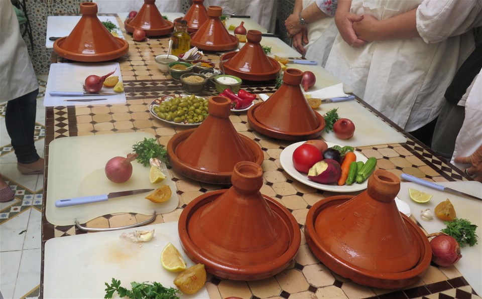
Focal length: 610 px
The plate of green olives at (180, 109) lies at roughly 1.8 meters from the camera.
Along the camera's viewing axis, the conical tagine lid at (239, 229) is 1.3 meters out.
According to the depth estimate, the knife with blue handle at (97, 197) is 1.4 meters from the camera.
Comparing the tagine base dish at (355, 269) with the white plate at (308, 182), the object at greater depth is the white plate.
